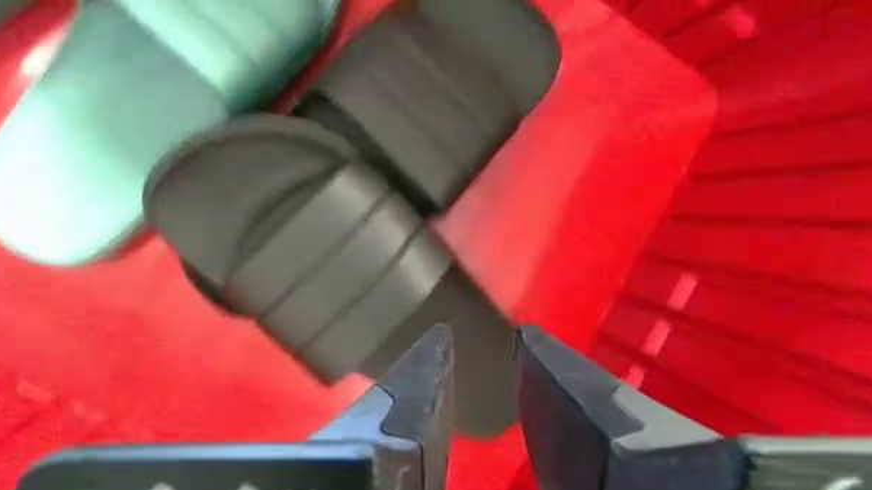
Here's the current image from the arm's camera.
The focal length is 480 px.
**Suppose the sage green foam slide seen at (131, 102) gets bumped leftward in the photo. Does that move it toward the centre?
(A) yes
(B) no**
(B)

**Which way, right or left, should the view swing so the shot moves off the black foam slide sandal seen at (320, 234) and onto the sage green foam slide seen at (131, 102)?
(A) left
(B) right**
(A)

